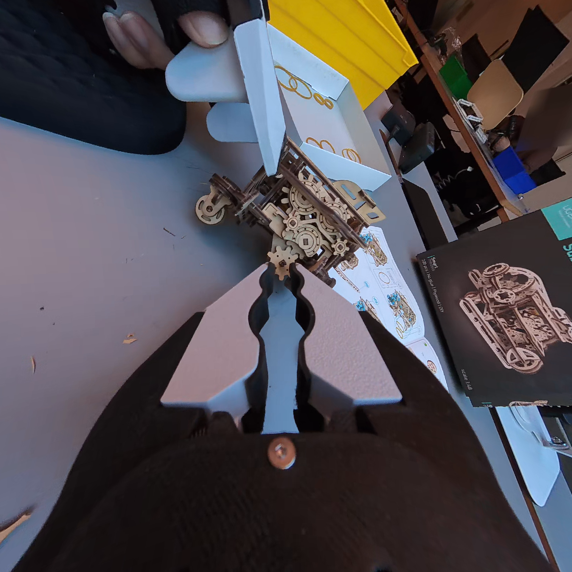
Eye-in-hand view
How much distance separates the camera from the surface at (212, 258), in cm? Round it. ~17 cm
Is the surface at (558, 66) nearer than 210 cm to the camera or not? no
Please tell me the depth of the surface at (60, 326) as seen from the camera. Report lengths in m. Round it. ~0.12 m
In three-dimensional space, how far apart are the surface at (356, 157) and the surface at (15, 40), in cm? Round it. ~35 cm
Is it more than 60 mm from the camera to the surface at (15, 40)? yes
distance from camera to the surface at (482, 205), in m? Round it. ~2.05 m
